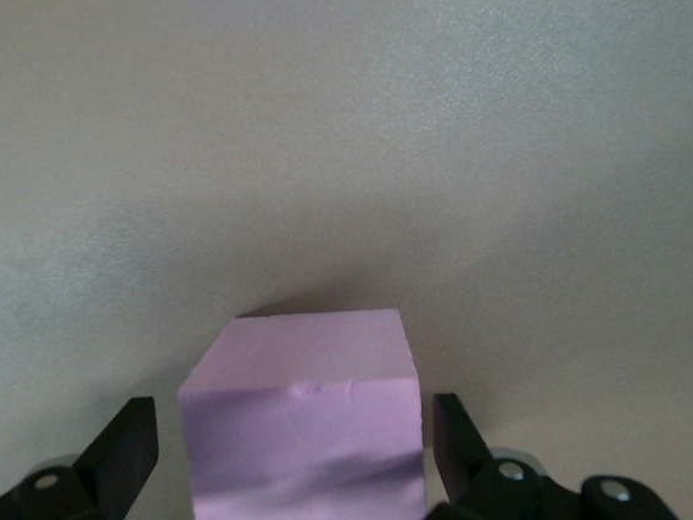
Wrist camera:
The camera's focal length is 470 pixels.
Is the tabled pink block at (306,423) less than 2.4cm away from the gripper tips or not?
Nope
